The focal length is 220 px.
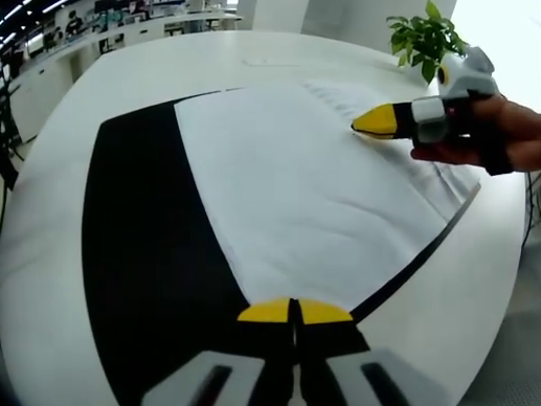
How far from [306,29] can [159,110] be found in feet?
12.017

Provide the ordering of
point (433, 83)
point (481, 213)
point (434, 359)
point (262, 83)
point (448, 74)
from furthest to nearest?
1. point (433, 83)
2. point (262, 83)
3. point (481, 213)
4. point (448, 74)
5. point (434, 359)

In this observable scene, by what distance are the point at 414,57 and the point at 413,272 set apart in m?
0.848

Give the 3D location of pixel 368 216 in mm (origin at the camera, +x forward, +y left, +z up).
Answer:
(165, -79, -11)

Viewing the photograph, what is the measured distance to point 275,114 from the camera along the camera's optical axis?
0.249 metres

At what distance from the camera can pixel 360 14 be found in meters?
1.882

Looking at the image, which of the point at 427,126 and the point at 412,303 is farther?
the point at 427,126

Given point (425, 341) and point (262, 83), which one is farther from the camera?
point (262, 83)

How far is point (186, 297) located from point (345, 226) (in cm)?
12.1

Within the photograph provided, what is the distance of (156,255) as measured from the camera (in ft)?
0.433

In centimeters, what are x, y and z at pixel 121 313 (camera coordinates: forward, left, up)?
(10.3, 9.6, -6.9)

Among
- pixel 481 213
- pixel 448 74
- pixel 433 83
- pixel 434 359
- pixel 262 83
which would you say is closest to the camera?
pixel 434 359

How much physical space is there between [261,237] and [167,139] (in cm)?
14.9

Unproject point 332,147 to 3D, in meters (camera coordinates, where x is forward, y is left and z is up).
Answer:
(0.218, -0.064, 0.058)

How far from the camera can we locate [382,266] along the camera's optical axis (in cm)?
13.9

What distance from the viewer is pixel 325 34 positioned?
2484 mm

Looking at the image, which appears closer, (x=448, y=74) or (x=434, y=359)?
(x=434, y=359)

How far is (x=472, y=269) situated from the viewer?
0.144 m

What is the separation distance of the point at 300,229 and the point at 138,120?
238 millimetres

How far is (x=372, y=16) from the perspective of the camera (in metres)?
1.778

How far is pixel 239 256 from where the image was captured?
5.43 inches

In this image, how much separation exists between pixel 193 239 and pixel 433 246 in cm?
20.3

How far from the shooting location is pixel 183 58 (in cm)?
41.4
